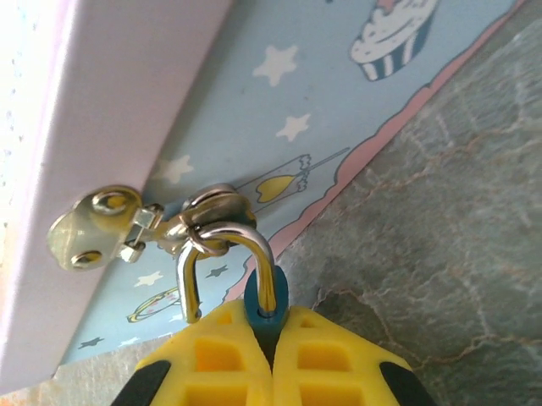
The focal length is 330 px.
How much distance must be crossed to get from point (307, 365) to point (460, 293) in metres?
0.04

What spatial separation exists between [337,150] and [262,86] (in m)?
0.03

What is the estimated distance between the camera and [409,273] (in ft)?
0.27

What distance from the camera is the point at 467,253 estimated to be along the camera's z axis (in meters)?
0.07

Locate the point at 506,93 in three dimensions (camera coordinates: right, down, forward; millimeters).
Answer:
(48, -22, 68)

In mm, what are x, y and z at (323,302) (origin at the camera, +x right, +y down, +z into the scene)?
(15, 31, 101)

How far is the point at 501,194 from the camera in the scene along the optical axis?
68 mm

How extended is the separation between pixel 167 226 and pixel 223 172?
16 mm

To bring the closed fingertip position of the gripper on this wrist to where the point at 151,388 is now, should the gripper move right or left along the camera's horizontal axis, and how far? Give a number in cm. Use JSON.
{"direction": "left", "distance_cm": 2.2}

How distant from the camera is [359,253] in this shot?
92 millimetres

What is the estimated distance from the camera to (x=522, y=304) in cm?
6.5

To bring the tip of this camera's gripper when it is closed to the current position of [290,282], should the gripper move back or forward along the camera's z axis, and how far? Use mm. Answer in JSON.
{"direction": "forward", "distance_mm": 18}

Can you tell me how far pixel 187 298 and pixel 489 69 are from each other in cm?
8.4

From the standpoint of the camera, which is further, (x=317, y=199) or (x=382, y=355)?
(x=317, y=199)

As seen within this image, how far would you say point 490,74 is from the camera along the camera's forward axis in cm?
7.0

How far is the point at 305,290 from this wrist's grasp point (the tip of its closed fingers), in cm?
1.7

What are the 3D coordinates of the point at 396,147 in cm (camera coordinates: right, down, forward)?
(3.1, -1.3, 8.4)

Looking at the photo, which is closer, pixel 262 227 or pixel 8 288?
pixel 8 288

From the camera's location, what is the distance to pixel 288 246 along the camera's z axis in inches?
4.40

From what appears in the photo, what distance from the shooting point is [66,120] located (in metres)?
0.04

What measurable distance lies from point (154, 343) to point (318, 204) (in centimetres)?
14.2

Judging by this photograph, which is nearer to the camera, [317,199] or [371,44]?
[371,44]

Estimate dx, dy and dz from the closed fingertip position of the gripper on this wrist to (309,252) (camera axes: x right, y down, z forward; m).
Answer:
(0.011, -0.019, 0.012)

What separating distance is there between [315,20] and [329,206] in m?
0.06

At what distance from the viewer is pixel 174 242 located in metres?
0.07
